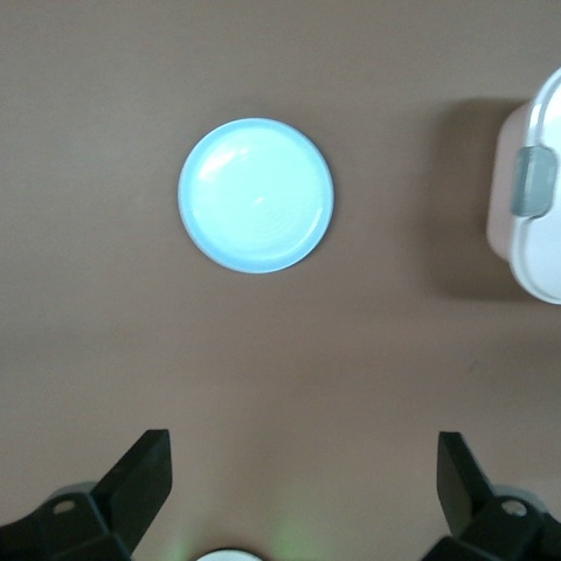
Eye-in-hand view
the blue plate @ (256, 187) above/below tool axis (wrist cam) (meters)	0.15 up
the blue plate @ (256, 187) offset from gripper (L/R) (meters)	0.08 left
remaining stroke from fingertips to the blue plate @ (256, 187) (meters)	0.41
